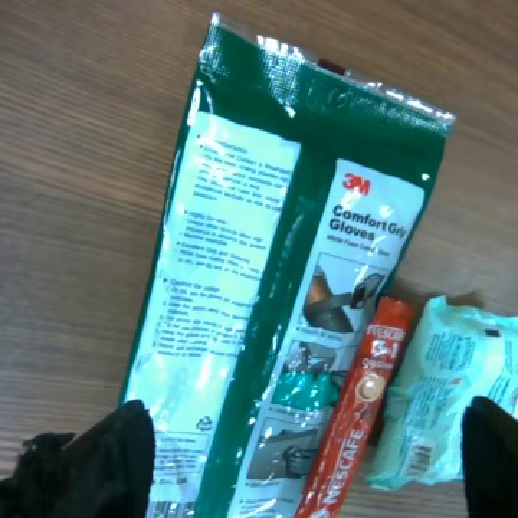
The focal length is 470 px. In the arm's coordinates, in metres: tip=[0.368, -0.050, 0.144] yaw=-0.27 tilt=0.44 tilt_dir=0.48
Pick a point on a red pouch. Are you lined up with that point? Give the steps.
Red pouch: at (341, 451)
Where the gripper would land: (215, 282)
Error right in the image ≈ 0.067 m
Error up in the image ≈ -0.101 m
Image right, in the arm's axes = (cos(yaw), sin(yaw)) = (cos(-0.27), sin(-0.27)) = (0.964, -0.267)
Image up, in the arm's axes = (-sin(yaw), cos(yaw)) = (0.267, 0.964)
Move = error right × image right + error up × image up = 0.067 × (0.964, -0.267) + (-0.101) × (0.267, 0.964) = (0.038, -0.115) m
New position = tip + move = (0.368, -0.050) + (0.038, -0.115) = (0.406, -0.165) m
Distance to move = √(0.038² + (-0.115)²) = 0.121 m
Lined up (within 0.02 m)? 0.121 ≥ 0.02, so no
